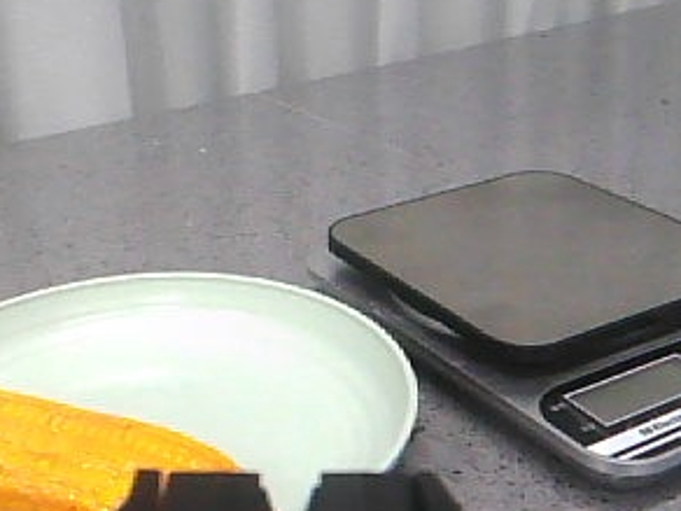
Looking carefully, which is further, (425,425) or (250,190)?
(250,190)

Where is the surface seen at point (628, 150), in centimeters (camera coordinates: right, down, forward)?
(17.6, -6.4, 71.1)

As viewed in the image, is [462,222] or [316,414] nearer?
[316,414]

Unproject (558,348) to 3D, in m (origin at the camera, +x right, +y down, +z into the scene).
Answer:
(0.077, 0.033, 0.409)

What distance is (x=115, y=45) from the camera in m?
0.788

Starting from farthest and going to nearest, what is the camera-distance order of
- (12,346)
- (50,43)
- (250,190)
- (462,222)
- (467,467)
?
(50,43) → (250,190) → (462,222) → (12,346) → (467,467)

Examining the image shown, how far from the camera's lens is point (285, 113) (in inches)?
32.18

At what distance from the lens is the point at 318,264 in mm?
518

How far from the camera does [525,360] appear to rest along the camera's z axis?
0.406 metres

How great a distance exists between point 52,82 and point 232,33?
0.141 meters

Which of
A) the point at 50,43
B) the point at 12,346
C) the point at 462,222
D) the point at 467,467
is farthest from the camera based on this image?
the point at 50,43

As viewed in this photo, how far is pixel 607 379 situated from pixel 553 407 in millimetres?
29

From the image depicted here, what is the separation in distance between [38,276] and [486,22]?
54.8 centimetres

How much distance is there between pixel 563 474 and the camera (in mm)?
392

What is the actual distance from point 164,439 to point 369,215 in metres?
0.197

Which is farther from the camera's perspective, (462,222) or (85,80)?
(85,80)

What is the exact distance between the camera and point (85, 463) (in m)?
0.344

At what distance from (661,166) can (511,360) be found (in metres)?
0.314

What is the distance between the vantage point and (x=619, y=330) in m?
0.423

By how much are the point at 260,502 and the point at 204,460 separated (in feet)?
0.797

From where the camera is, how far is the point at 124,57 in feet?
2.617

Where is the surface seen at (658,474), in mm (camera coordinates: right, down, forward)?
(107, 74, 388)

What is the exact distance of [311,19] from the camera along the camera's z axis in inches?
35.00
